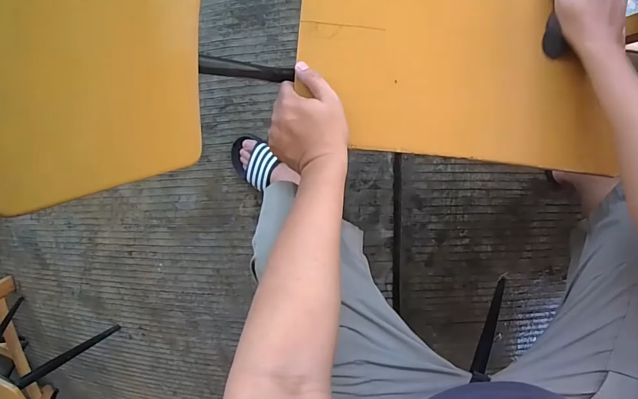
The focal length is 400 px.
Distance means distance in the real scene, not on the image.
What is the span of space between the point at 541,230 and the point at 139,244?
107.7cm

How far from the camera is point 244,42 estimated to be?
88.8 centimetres

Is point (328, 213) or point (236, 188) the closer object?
point (328, 213)

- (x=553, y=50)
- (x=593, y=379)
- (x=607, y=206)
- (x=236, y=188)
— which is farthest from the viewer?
(x=236, y=188)

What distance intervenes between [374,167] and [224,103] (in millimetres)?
388

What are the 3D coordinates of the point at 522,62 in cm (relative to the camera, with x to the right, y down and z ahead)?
(24.2, -17.2, 42.6)

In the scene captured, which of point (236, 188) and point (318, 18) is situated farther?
point (236, 188)

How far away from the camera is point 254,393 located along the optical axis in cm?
27.2

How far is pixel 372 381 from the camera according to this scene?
0.418m

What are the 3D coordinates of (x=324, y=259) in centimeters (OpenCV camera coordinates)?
(0.5, 5.5, 36.4)

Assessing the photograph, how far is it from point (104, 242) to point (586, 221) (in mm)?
1222

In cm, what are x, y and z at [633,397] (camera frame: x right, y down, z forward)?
(36.7, 24.5, 32.9)

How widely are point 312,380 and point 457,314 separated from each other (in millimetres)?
763

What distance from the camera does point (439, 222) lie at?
917 millimetres

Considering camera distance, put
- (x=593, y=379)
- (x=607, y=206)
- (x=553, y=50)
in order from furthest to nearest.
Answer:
(x=607, y=206), (x=553, y=50), (x=593, y=379)

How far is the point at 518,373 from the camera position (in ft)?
1.335

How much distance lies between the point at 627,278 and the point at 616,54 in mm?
269

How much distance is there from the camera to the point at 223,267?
1.027m

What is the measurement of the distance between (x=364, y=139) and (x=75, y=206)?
0.996 m

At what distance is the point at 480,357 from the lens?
2.224ft

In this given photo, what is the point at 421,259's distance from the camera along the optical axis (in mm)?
942

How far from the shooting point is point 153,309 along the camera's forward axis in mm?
1119

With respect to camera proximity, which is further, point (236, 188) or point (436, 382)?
point (236, 188)
